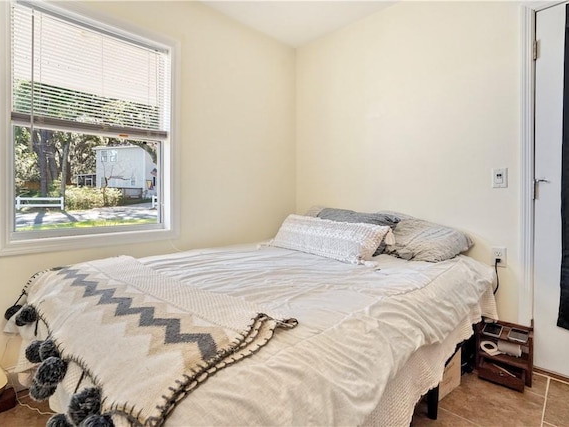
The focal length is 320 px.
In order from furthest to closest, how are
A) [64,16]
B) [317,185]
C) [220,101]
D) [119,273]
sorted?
[317,185], [220,101], [64,16], [119,273]

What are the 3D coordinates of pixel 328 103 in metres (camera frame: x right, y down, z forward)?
(0.39, -0.99, 2.92)

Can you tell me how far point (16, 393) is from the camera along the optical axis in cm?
167

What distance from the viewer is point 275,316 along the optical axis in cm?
102

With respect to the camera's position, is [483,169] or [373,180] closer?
[483,169]

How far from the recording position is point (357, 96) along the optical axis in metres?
2.72

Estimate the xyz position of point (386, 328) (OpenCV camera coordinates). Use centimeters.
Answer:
(34, 39, 110)

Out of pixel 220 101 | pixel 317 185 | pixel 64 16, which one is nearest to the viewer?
pixel 64 16

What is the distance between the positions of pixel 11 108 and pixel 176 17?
123cm

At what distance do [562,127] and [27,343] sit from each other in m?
2.86

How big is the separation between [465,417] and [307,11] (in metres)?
2.82

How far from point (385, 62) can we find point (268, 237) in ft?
5.75

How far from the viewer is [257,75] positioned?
9.29 feet

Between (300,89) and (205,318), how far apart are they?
8.83ft

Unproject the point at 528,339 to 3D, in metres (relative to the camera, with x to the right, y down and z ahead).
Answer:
(1.35, 0.70, 1.83)

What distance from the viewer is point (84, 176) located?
202cm

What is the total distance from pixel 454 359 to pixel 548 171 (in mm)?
1196

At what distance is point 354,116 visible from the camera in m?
2.74

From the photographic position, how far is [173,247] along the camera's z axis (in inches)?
92.5

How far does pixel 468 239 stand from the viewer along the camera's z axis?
212 cm

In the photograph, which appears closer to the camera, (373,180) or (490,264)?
(490,264)

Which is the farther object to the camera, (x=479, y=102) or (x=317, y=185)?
(x=317, y=185)

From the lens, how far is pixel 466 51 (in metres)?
2.15
